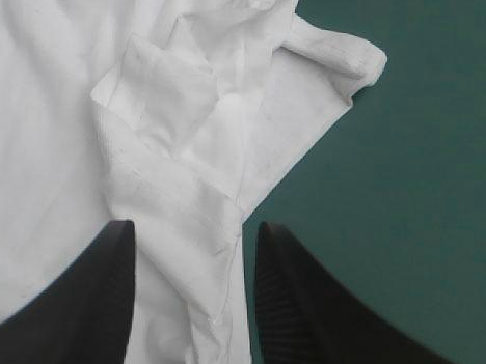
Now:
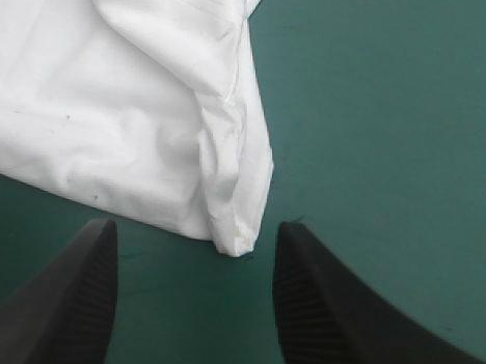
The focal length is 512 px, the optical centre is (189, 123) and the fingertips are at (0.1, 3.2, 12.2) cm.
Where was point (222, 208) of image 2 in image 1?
out of view
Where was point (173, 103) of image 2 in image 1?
[167, 302]
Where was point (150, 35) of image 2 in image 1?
[153, 242]
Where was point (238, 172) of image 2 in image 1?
out of view
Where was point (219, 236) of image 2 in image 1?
out of view
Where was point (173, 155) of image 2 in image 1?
[161, 356]
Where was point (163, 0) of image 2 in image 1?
[169, 208]
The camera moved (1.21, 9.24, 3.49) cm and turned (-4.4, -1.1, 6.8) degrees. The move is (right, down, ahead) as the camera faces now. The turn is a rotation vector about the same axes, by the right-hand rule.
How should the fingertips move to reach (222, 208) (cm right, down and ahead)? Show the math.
Match in image 1: out of view, so can't triangulate
Estimated depth ~ 23.8 cm
Right of the camera = (x - centre x) * depth / focal length = (222 - 189) * 23.8 / 512 = 1.5 cm
Down from the camera = (y - centre y) * depth / focal length = (208 - 123) * 23.8 / 512 = 4.0 cm
From the fingertips = (right, down, depth) - fingertips = (1.5, 4.0, 23.8) - (0.1, 3.2, 12.2) = (1.4, 0.8, 11.6) cm
Between the fingers? no
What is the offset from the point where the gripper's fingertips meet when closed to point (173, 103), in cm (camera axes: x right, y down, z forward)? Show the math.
Match in image 1: (167, 302)
Lens distortion: small
Without the rotation = (167, 302) rotated by (4.4, 1.1, -6.8) degrees = (196, 260)
Shift in y = 260 - 103 = 157 px
Pixels from centre = 260 - 123 = 137 px
Depth = (focal length * move down - pixels from centre * move ahead) / shift = (512 * 9.24 - 137 * 3.49) / 157 = (4730.88 - 478.13) / 157 = 4252.75 / 157 = 27.1 cm
Right of the camera = (x - centre x) * depth / focal length = (173 - 189) * 27.1 / 512 = -0.8 cm
Down from the camera = (y - centre y) * depth / focal length = (103 - 123) * 27.1 / 512 = -1.1 cm
From the fingertips = (right, down, depth) - fingertips = (-0.8, -1.1, 27.1) - (0.1, 3.2, 12.2) = (-0.9, -4.3, 14.9) cm
Between the fingers? no
